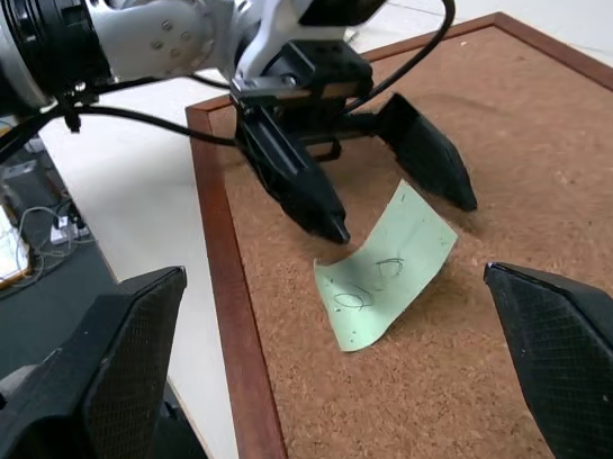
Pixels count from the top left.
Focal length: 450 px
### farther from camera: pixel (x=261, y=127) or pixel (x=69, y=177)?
Pixel (x=69, y=177) is farther.

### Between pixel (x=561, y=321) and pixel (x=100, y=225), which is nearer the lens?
Pixel (x=561, y=321) is closest.

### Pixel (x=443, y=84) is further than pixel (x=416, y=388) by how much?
Around 16 centimeters, I think.

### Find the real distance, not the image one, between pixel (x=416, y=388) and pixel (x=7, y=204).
Close to 169 centimeters.

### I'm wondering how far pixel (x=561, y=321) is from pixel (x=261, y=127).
That's roughly 17 centimeters.

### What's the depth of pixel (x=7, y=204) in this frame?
Pixel (x=7, y=204) sits about 147 centimeters away.

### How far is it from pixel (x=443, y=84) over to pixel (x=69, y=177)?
Best guess: 29 centimeters.

